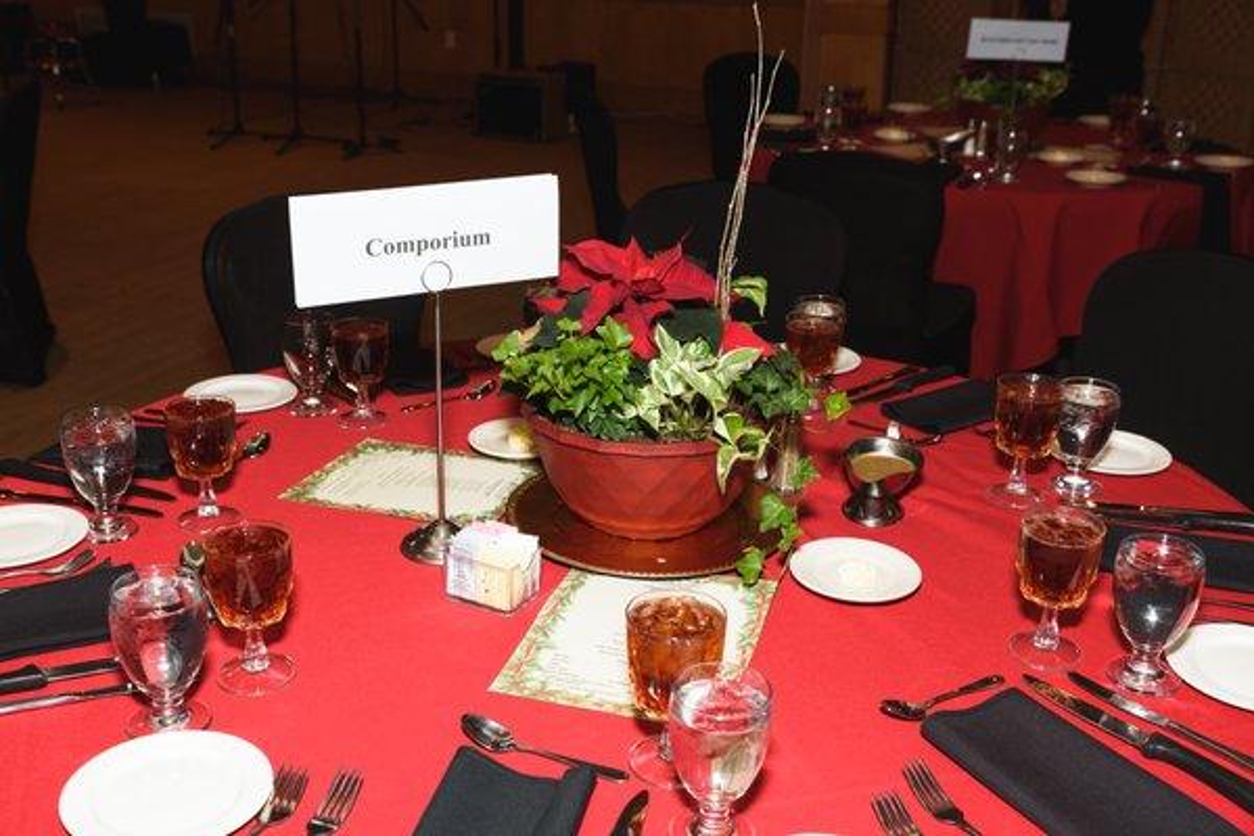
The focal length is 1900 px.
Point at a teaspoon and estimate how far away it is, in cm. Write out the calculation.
Location: (508, 745)
Endpoints: (462, 724), (625, 778)
Span in pixels = √((625 − 462)² + (778 − 724)²) = 172 px
Actual span ≈ 15.6 cm
Depth = focal length × actual span / span in pixels = 1900 × 15.6 / 172 = 172.3 cm
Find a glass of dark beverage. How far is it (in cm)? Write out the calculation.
Location: (663, 661)
Endpoints: (644, 780), (682, 592)
Span in pixels = √((682 − 644)² + (780 − 592)²) = 192 px
Actual span ≈ 17.3 cm
Depth = focal length × actual span / span in pixels = 1900 × 17.3 / 192 = 171.2 cm
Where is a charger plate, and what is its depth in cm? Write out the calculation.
Location: (625, 550)
Endpoints: (506, 519), (763, 546)
Span in pixels = √((763 − 506)² + (546 − 519)²) = 258 px
Actual span ≈ 27.6 cm
Depth = focal length × actual span / span in pixels = 1900 × 27.6 / 258 = 203.3 cm
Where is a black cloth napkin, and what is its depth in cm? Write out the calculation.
Location: (145, 454)
Endpoints: (32, 456), (168, 454)
Span in pixels = √((168 − 32)² + (456 − 454)²) = 136 px
Actual span ≈ 16.0 cm
Depth = focal length × actual span / span in pixels = 1900 × 16.0 / 136 = 223.5 cm
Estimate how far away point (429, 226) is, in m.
2.032
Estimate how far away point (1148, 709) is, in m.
1.795
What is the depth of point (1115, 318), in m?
2.729
